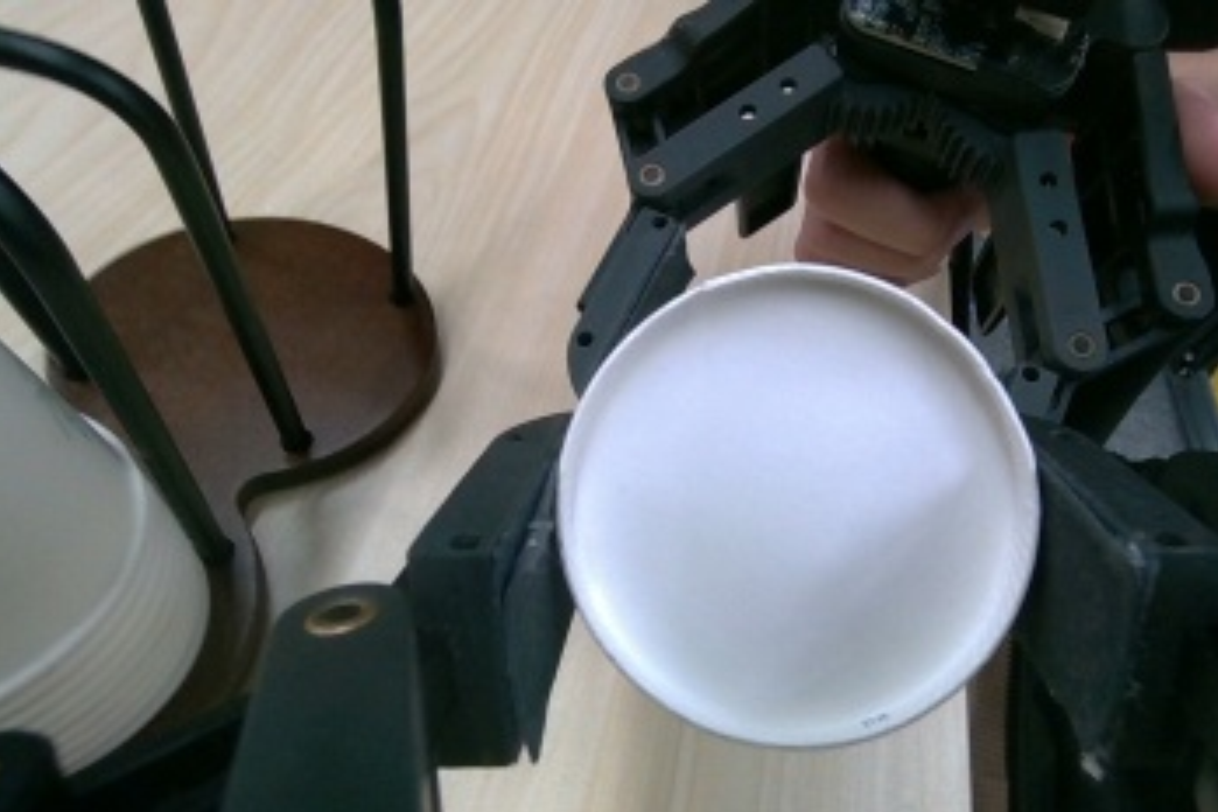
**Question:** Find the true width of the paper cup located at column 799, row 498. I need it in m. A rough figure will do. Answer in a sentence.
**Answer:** The width of the paper cup located at column 799, row 498 is 0.05 metres.

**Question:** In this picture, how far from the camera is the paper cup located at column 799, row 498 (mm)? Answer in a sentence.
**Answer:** The paper cup located at column 799, row 498 lies at roughly 84 millimetres from the camera.

